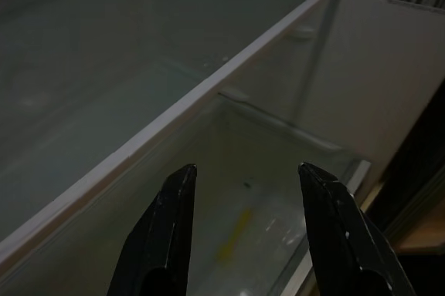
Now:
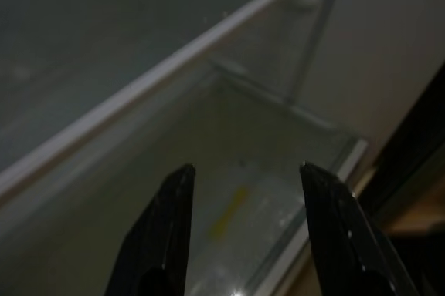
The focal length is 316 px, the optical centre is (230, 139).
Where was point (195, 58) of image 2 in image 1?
[197, 102]
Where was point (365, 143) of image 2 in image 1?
[368, 163]
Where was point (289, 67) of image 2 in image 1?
[289, 92]
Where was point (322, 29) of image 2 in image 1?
[319, 57]
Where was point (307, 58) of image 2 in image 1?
[307, 83]
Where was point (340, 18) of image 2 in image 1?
[336, 47]
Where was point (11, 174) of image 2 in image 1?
[31, 226]
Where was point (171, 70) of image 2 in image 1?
[176, 116]
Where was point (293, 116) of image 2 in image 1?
[296, 138]
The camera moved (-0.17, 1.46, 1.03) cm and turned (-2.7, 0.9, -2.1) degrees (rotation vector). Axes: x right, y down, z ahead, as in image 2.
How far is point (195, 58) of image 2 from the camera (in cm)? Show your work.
Same point in image 1: (197, 102)
Lens distortion: small
With the camera's turn undone = (197, 102) rotated by (2.7, -0.9, 2.1) degrees = (193, 85)
Shift in y = 85 − 58 = 27 px
Pixels from centre = 85 − 139 = -54 px
Depth = (focal length × move down − pixels from centre × move ahead) ÷ shift = (316 × 1.46 − (-54) × 1.03) ÷ 27 = (461.36 − (-55.62)) ÷ 27 = 516.98 ÷ 27 = 19.1 cm
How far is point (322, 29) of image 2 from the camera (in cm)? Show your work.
Same point in image 1: (319, 57)
Lens distortion: small
With the camera's turn undone = (319, 57) rotated by (2.7, -0.9, 2.1) degrees = (318, 45)
Shift in y = 45 − 29 = 16 px
Pixels from centre = 45 − 139 = -94 px
Depth = (focal length × move down − pixels from centre × move ahead) ÷ shift = (316 × 1.46 − (-94) × 1.03) ÷ 16 = (461.36 − (-96.82)) ÷ 16 = 558.18 ÷ 16 = 34.9 cm
